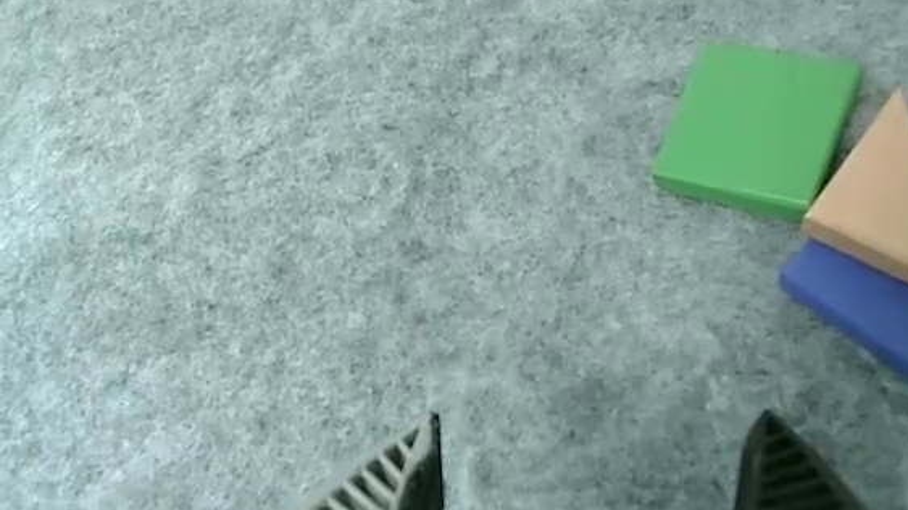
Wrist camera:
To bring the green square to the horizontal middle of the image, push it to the left.
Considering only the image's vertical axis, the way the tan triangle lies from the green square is down.
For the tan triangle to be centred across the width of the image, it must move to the left.
